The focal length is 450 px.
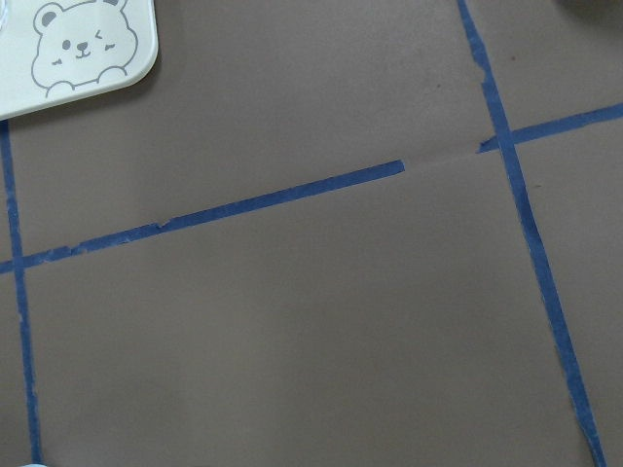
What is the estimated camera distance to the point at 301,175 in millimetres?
342

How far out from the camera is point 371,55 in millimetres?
345

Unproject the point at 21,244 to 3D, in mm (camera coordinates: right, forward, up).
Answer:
(-245, 378, -11)

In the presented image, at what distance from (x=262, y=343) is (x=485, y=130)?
0.733 ft

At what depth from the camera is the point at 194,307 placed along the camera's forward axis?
0.344 m

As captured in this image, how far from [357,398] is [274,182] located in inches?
6.64

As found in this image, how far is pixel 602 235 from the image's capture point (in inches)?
11.81

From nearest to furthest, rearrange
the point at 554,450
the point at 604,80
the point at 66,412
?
the point at 554,450, the point at 604,80, the point at 66,412

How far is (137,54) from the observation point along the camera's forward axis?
377 mm

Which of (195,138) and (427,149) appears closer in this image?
(427,149)

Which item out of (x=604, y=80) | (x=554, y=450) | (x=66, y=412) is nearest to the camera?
(x=554, y=450)

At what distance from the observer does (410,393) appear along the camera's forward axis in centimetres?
30.9

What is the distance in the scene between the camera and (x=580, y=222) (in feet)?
0.995

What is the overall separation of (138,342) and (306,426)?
0.470 ft

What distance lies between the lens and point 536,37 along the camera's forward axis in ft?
1.065

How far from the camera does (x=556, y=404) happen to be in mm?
292

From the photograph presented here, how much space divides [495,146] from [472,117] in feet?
0.089

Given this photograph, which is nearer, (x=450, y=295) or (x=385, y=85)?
(x=450, y=295)

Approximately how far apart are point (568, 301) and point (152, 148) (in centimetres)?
32.9

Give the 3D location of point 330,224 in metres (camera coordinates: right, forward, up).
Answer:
(0.013, 0.334, 0.006)

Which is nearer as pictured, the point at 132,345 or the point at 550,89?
the point at 550,89

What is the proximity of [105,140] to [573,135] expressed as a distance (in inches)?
14.18

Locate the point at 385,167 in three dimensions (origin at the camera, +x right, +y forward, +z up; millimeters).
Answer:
(54, 332, 47)
